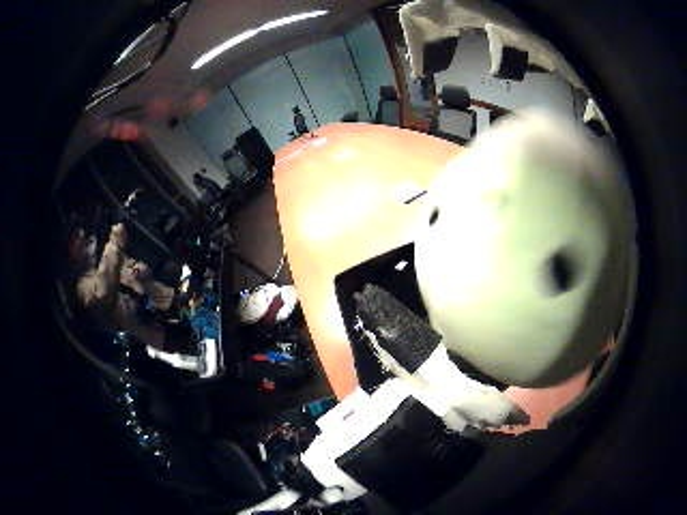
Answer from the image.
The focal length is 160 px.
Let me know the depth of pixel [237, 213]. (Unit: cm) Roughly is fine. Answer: 324
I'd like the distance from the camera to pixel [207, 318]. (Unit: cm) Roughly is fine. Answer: 59
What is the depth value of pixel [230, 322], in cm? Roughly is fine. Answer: 63
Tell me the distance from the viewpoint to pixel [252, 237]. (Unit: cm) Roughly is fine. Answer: 242
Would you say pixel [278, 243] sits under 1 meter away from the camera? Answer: No.
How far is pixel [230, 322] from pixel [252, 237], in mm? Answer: 2094
